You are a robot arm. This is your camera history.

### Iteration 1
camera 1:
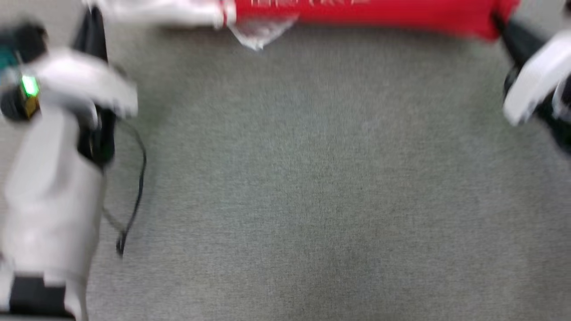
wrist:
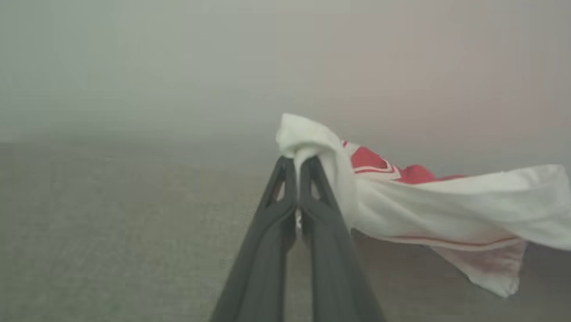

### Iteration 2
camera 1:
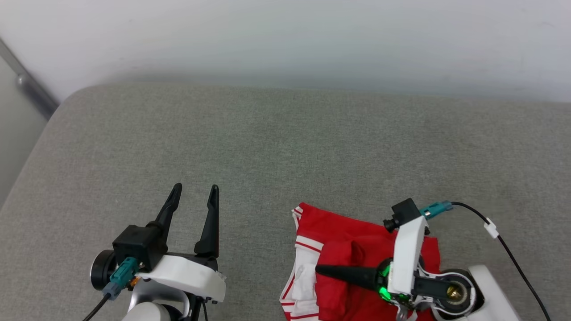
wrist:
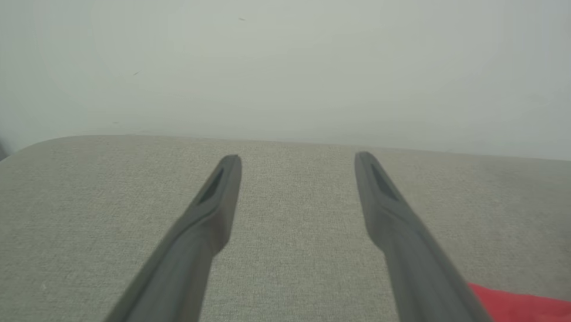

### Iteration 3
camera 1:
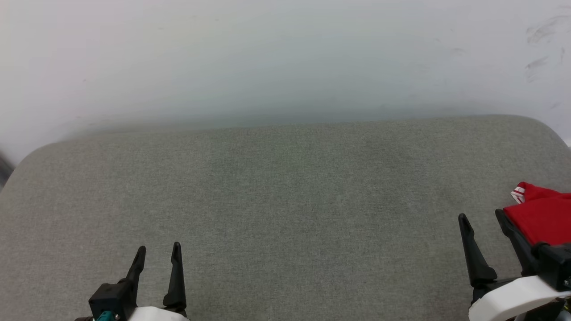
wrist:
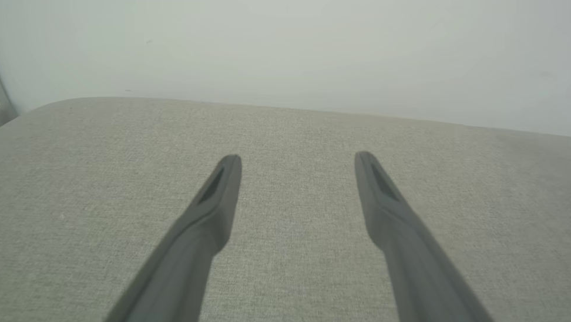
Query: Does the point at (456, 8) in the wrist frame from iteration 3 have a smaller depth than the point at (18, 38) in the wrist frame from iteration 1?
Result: no
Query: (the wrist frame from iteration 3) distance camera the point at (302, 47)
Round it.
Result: about 58cm
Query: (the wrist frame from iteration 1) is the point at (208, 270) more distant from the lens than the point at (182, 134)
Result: no
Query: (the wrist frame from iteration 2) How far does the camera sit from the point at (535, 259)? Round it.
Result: about 28cm
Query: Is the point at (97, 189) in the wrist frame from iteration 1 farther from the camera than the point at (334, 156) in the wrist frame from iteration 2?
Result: no
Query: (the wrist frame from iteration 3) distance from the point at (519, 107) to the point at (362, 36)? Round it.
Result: about 43cm
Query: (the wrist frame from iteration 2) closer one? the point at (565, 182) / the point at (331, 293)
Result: the point at (331, 293)
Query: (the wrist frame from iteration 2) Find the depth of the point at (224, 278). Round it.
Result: about 26cm
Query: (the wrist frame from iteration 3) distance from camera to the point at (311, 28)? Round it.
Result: about 56cm
